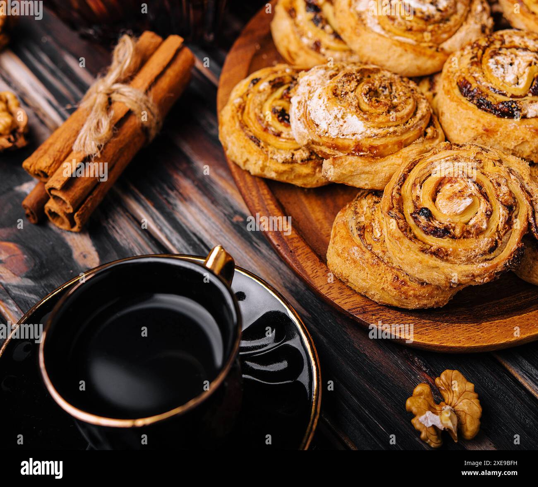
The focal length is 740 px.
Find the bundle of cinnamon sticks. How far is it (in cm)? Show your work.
Pixel: (85, 172)
Endpoints: (34, 222), (182, 39)
Size in the image = sqrt((182 - 34)**2 + (222 - 39)**2) = 235 px
Actual size ~ 9.6 cm
Distance from the camera = focal length * actual size / size in the image = 740 * 9.6 / 235 = 30.2 cm
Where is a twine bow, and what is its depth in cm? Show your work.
Pixel: (112, 94)
Endpoints: (92, 156), (134, 40)
Size in the image = sqrt((134 - 92)**2 + (156 - 40)**2) = 123 px
Actual size ~ 5.1 cm
Distance from the camera = focal length * actual size / size in the image = 740 * 5.1 / 123 = 30.7 cm
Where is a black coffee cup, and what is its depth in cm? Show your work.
Pixel: (147, 353)
Endpoints: (65, 409), (233, 294)
Size in the image = sqrt((233 - 65)**2 + (409 - 294)**2) = 204 px
Actual size ~ 6.0 cm
Distance from the camera = focal length * actual size / size in the image = 740 * 6.0 / 204 = 21.8 cm
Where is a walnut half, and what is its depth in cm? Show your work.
Pixel: (447, 410)
Endpoints: (411, 422), (478, 396)
Size in the image = sqrt((478 - 411)**2 + (422 - 396)**2) = 72 px
Actual size ~ 2.5 cm
Distance from the camera = focal length * actual size / size in the image = 740 * 2.5 / 72 = 25.7 cm
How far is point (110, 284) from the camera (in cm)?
22.4
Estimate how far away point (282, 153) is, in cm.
28.6
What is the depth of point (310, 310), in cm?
28.8
